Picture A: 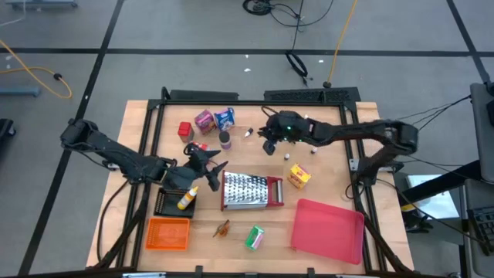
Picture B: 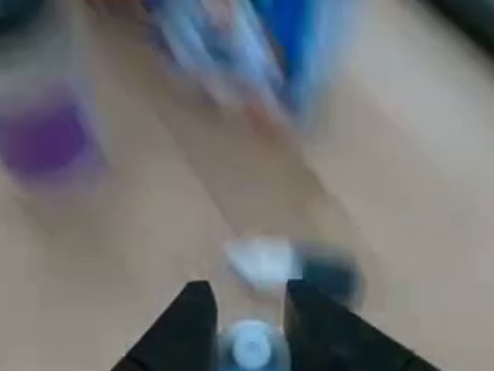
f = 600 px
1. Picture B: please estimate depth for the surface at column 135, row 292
The surface at column 135, row 292 appears at a camera distance of 23.9 centimeters.
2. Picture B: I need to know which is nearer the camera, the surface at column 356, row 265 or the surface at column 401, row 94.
Between the surface at column 356, row 265 and the surface at column 401, row 94, the one that comes first in depth is the surface at column 356, row 265.
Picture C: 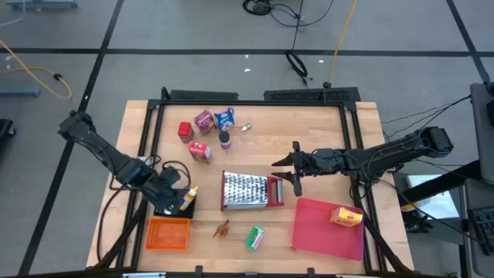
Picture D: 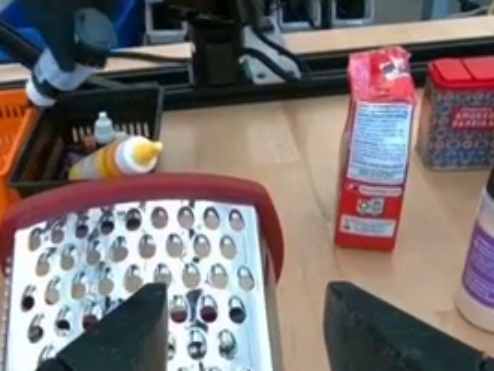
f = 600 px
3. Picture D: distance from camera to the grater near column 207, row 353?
Measured from the camera, the grater near column 207, row 353 is 24.6 centimeters away.
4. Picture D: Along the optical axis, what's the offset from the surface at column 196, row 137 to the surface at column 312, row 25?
How much farther the surface at column 312, row 25 is than the surface at column 196, row 137 from the camera: 172.5 centimeters.
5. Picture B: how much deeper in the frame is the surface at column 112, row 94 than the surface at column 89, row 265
How much farther the surface at column 112, row 94 is than the surface at column 89, row 265 from the camera: 5.8 centimeters.
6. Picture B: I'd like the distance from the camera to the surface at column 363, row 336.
The distance between the lens and the surface at column 363, row 336 is 8.2 centimeters.
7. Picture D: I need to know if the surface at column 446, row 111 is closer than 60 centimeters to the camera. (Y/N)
Y
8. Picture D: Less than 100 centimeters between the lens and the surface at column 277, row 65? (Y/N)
Y
